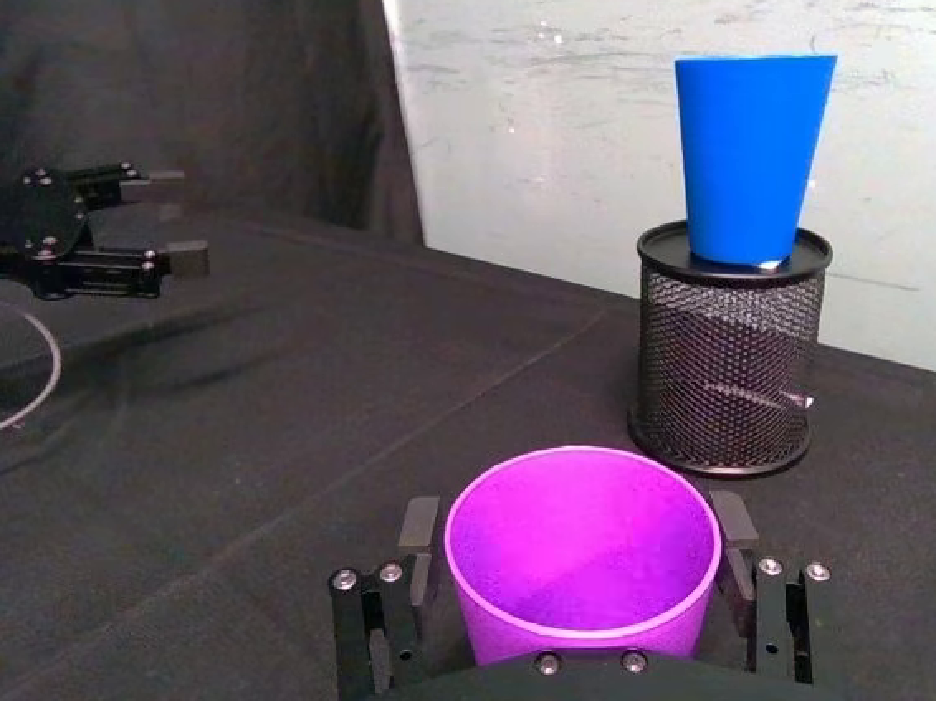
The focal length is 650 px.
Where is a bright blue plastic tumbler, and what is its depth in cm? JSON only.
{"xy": [753, 159], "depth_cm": 25.2}
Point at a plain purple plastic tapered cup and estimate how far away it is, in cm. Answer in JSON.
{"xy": [581, 579], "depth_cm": 17.1}
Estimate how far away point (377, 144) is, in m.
0.987
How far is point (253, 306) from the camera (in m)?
0.518
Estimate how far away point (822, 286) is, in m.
0.273
